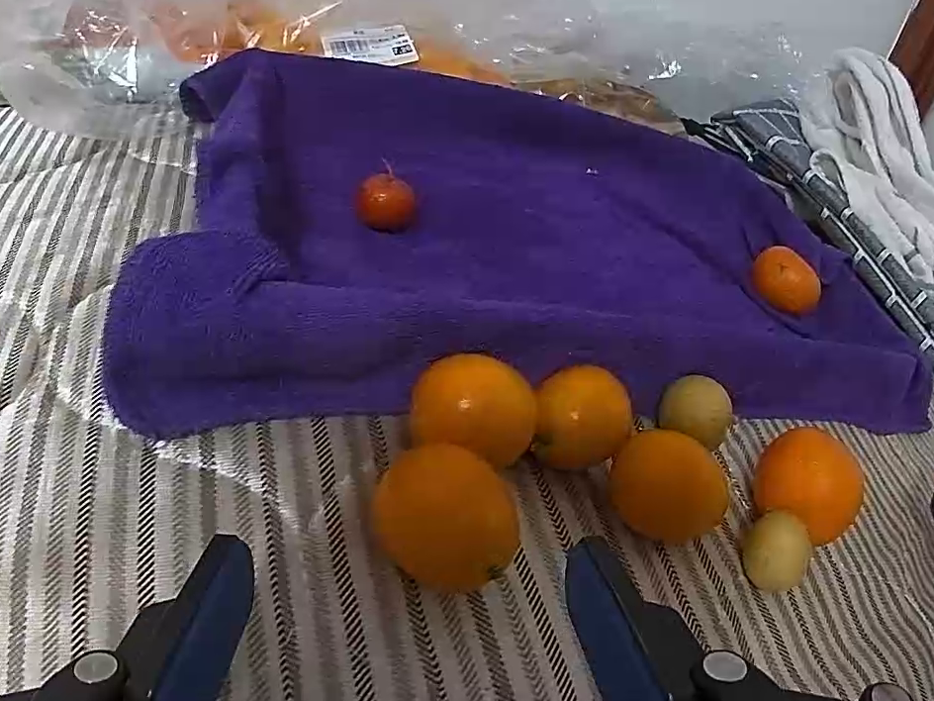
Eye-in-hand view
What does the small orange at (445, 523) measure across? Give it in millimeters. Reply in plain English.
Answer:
The breadth of the small orange at (445, 523) is about 35 mm.
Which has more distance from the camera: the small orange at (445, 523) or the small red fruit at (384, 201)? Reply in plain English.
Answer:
Looking at the small red fruit at (384, 201) and the small orange at (445, 523), the one further back is the small red fruit.
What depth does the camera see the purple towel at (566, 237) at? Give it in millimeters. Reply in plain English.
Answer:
From where the picture was taken, the purple towel at (566, 237) is about 273 mm away.
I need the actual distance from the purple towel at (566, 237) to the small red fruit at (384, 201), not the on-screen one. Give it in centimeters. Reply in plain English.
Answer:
Straight-line distance, the purple towel at (566, 237) to the small red fruit at (384, 201): 9.5 cm.
